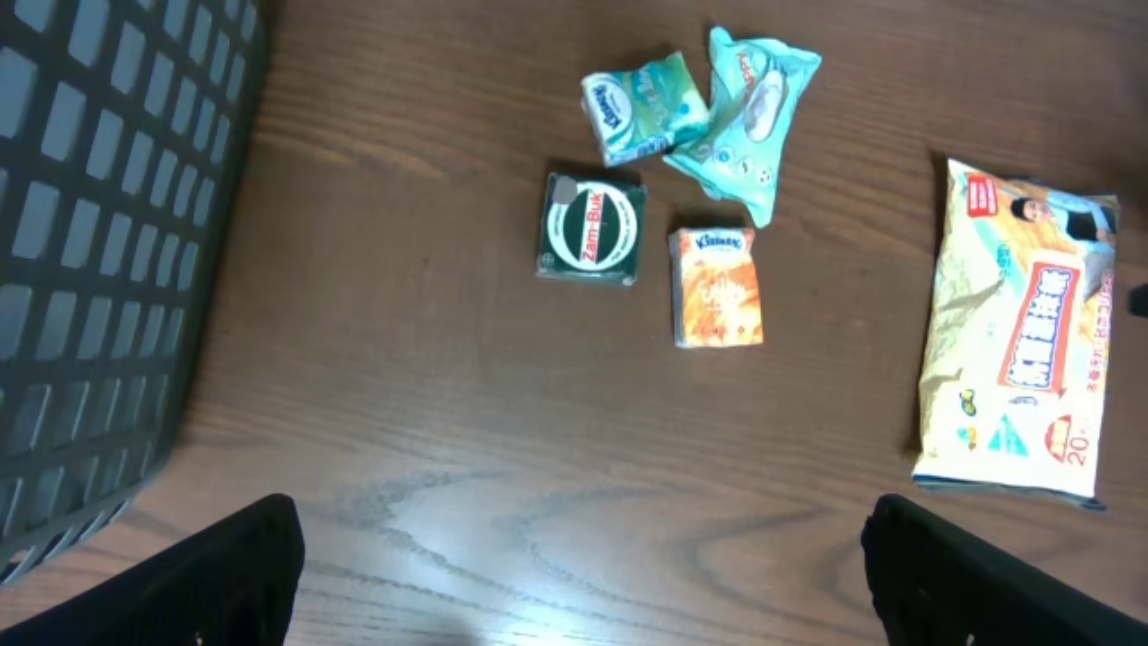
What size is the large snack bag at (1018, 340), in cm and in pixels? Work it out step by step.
Physical size ≈ 19.9 cm
Edge pixels: (1007, 484), (1030, 185)
Apparent size = √((1030 - 1007)² + (484 - 185)²) = 300 px
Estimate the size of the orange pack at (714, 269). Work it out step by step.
Physical size ≈ 7.2 cm
Edge pixels: (712, 228), (719, 344)
Apparent size = √((719 - 712)² + (344 - 228)²) = 116 px
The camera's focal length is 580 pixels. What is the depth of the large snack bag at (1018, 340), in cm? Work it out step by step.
Distance = focal length × physical size / apparent size = 580 × 19.9 / 300 = 38.5 cm
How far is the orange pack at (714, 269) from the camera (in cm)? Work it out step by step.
Distance = focal length × physical size / apparent size = 580 × 7.2 / 116 = 36.0 cm
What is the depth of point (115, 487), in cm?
28.4
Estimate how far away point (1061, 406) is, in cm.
37.5
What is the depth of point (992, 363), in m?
0.380
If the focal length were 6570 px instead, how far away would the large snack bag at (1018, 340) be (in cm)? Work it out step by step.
Distance = focal length × physical size / apparent size = 6570 × 19.9 / 300 = 435.8 cm
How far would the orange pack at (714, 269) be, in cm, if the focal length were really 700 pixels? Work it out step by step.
Distance = focal length × physical size / apparent size = 700 × 7.2 / 116 = 43.4 cm
